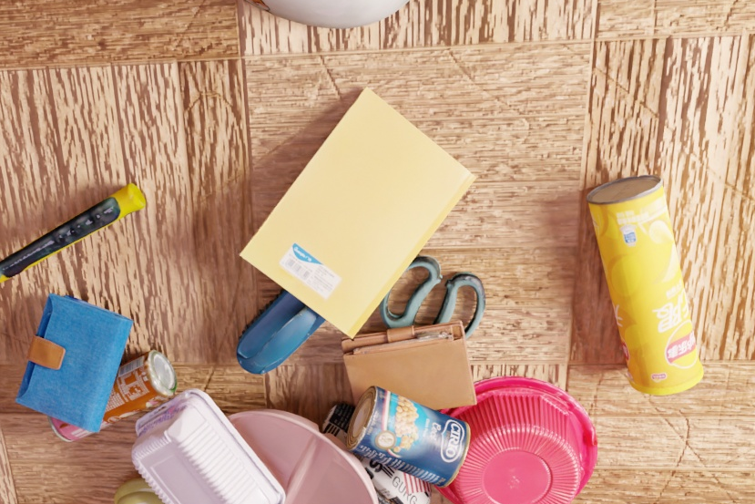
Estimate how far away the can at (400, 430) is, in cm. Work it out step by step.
Edge pixels: (352, 415), (465, 458)
Physical span across the line of sight ≈ 12.7 cm
Apparent span = √((465 − 352)² + (458 − 415)²) = 121 px
Focal length ≈ 840 px
Distance from the camera = focal length × physical span / apparent span = 840 × 12.7 / 121 = 88.2 cm
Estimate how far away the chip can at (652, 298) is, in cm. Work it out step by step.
Edge pixels: (621, 177), (672, 394)
Physical span across the line of sight ≈ 22.1 cm
Apparent span = √((672 − 621)² + (394 − 177)²) = 223 px
Distance from the camera = focal length × physical span / apparent span = 840 × 22.1 / 223 = 83.2 cm
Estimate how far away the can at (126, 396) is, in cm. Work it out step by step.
Edge pixels: (52, 429), (173, 367)
Physical span across the line of sight ≈ 15.5 cm
Apparent span = √((173 − 52)² + (429 − 367)²) = 136 px
Distance from the camera = focal length × physical span / apparent span = 840 × 15.5 / 136 = 95.7 cm
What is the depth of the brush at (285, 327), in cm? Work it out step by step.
Edge pixels: (242, 368), (305, 305)
Physical span across the line of sight ≈ 9.5 cm
Apparent span = √((305 − 242)² + (368 − 305)²) = 89 px
Distance from the camera = focal length × physical span / apparent span = 840 × 9.5 / 89 = 89.7 cm
